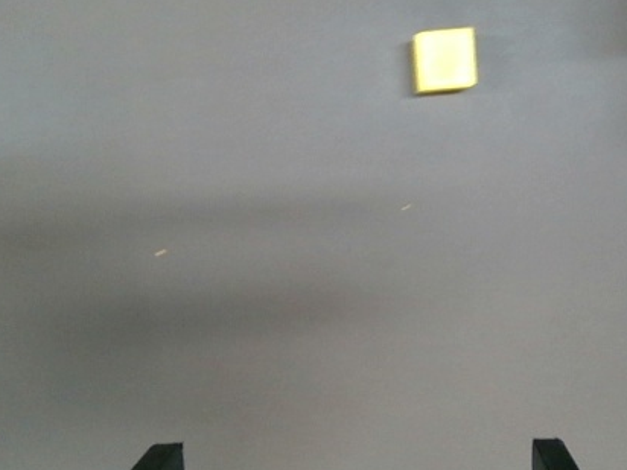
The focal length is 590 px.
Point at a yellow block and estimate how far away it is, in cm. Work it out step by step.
Position in the image: (446, 67)
Opposite edges: (442, 29), (447, 90)
Size in the image = sqrt((447 - 442)^2 + (90 - 29)^2) = 61 px
Physical size: about 5.2 cm
Depth = focal length * physical size / size in the image = 590 * 5.2 / 61 = 50.3 cm
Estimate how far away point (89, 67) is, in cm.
54.1
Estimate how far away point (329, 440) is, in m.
0.621
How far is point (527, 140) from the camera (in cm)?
57.1
